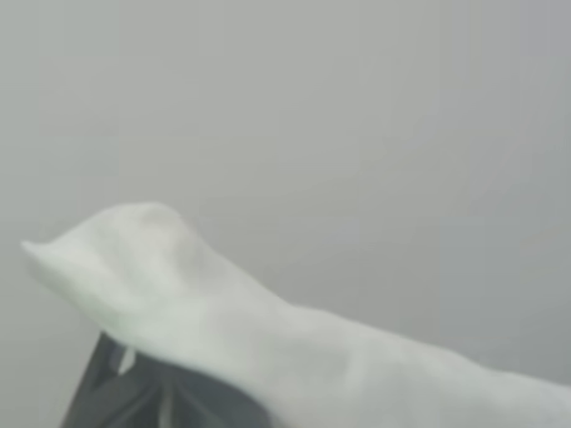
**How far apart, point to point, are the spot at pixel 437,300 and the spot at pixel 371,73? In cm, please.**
22.3 cm

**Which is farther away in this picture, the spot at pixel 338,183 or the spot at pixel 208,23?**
The spot at pixel 338,183

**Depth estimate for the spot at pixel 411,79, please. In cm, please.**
50.5 cm

